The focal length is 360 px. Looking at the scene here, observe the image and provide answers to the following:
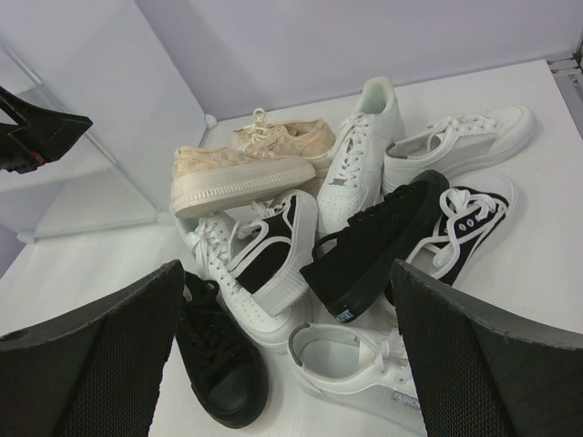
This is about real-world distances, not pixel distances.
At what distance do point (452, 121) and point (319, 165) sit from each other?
0.211 metres

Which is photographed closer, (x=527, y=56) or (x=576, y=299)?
(x=576, y=299)

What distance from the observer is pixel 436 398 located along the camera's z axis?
0.334 feet

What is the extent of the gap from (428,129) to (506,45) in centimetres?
31.2

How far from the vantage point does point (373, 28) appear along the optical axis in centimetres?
67.2

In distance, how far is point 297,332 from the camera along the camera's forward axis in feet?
1.239

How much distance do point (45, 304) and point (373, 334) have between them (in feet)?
2.095

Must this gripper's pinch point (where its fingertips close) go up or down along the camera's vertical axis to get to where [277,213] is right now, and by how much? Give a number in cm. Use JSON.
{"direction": "up", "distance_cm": 2.8}

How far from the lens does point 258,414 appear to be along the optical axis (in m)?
0.391

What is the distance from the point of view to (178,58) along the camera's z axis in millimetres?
793

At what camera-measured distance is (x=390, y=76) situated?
74.2 centimetres

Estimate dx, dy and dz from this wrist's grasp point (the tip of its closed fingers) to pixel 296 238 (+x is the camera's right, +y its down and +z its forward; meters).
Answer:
(0.010, 0.002, 0.267)

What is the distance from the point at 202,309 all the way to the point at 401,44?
23.86 inches

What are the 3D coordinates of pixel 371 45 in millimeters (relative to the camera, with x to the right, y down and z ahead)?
(160, -344, 697)

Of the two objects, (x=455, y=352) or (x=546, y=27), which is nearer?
(x=455, y=352)

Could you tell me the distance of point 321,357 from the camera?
1.343 ft

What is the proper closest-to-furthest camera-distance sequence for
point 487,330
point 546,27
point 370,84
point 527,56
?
1. point 487,330
2. point 370,84
3. point 546,27
4. point 527,56

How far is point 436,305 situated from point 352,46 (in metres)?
0.714

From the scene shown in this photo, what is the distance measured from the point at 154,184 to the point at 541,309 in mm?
608

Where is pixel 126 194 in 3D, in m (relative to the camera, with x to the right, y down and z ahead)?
(-0.297, -0.045, 0.641)

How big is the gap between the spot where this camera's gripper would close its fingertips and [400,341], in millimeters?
238

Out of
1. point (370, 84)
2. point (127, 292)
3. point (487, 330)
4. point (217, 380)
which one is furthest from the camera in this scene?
point (370, 84)

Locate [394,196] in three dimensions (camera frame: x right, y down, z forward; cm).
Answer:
(12.7, -2.8, 42.8)

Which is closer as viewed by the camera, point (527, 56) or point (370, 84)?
point (370, 84)

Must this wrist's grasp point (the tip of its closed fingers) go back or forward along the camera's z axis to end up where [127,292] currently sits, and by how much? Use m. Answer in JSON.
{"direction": "back", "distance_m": 0.043}

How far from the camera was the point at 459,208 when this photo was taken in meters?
0.408

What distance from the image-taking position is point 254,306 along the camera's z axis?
1.445 feet
